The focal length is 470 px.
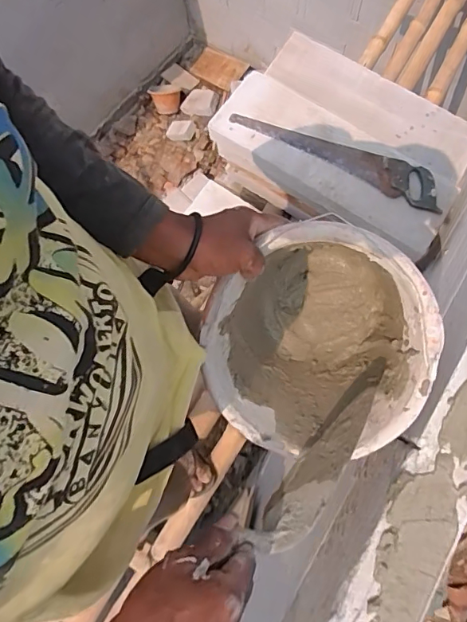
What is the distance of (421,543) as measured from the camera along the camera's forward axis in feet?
1.60

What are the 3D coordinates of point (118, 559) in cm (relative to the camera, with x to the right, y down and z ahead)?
(-9.1, 20.6, 49.7)

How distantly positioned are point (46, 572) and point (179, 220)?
0.26 m

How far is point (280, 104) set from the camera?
3.581 feet

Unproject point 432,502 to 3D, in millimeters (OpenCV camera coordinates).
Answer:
(207, 180, 492)

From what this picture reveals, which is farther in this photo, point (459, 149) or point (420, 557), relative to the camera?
point (459, 149)

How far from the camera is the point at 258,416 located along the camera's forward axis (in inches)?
22.20

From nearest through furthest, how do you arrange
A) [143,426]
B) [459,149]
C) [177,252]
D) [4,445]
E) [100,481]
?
[4,445] → [100,481] → [143,426] → [177,252] → [459,149]

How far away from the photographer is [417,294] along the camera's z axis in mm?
446

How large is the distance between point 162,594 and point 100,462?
4.59 inches

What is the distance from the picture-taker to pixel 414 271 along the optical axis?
440 millimetres

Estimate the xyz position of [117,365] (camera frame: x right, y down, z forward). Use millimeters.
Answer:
(-66, 25, 320)

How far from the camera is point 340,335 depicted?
65.3cm

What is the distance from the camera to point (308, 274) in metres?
0.63

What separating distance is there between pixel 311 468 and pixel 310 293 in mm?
238

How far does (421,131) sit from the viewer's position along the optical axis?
1.14 metres

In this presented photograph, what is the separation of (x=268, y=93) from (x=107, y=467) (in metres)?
1.03

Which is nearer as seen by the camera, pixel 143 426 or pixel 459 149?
pixel 143 426

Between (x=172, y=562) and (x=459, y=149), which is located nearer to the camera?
(x=172, y=562)

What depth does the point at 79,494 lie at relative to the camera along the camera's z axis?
0.32 meters

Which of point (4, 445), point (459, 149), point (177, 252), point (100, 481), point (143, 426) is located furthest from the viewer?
point (459, 149)

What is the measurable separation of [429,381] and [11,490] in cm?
37.7

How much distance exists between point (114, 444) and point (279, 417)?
281 mm
